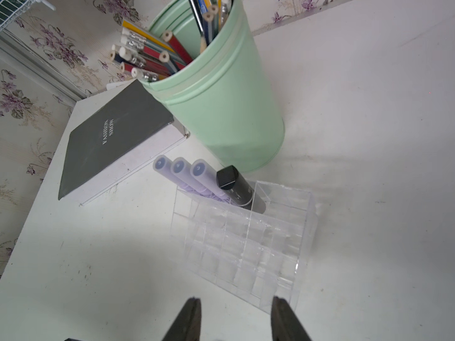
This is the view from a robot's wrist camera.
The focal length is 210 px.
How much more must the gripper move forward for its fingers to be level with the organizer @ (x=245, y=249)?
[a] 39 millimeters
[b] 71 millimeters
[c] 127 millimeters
c
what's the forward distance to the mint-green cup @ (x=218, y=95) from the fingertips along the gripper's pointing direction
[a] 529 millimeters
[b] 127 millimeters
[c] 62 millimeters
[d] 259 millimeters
b
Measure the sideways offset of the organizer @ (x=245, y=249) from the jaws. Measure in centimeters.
right by 1.4 centimeters
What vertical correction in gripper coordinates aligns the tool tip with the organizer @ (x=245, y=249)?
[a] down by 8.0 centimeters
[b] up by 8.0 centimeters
a
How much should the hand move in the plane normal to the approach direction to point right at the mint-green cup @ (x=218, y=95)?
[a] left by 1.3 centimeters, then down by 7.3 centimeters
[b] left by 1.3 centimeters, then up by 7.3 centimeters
b
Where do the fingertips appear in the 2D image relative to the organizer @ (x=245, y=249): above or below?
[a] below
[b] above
a
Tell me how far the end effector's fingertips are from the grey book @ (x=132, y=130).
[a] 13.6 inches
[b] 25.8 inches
a
